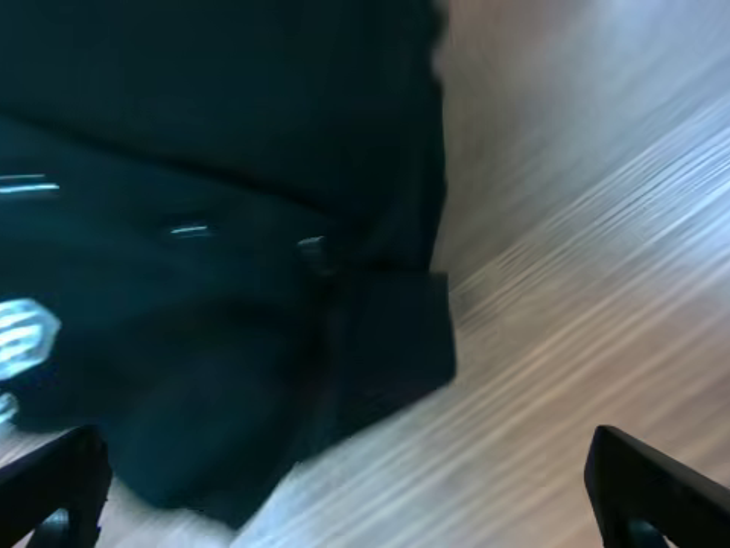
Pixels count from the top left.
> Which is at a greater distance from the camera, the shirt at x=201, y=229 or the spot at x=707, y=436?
spot at x=707, y=436
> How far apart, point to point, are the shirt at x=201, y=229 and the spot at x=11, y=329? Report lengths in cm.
8.8
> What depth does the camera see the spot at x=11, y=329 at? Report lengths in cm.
19.3
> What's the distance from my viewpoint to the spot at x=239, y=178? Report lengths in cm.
18.9
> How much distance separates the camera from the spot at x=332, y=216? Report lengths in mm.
194
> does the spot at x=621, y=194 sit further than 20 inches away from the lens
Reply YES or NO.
NO
